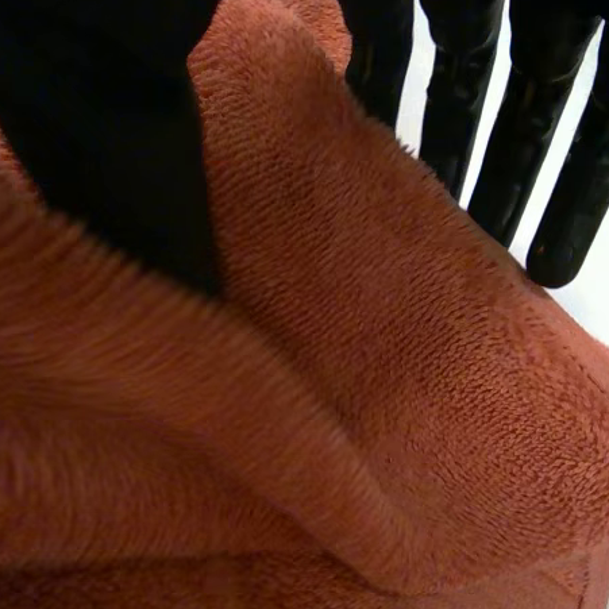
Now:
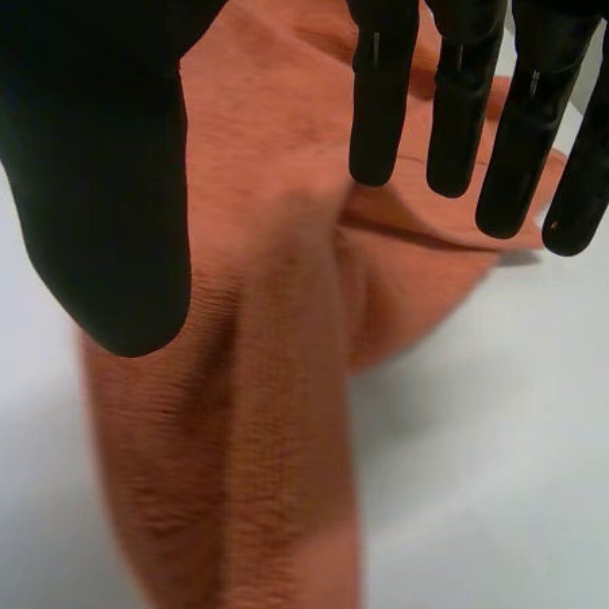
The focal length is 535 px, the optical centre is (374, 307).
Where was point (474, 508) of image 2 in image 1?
out of view
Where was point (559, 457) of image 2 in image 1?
out of view
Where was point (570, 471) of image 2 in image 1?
out of view
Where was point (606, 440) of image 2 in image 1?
out of view
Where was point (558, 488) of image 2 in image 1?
out of view
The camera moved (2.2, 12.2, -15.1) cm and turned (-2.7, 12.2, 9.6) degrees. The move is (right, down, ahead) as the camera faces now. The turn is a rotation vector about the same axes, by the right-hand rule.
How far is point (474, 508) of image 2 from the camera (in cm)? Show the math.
Match in image 1: out of view, so can't triangulate
Depth ≈ 22.3 cm
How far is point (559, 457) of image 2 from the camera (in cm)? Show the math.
Match in image 1: out of view, so can't triangulate
Depth ≈ 27.0 cm
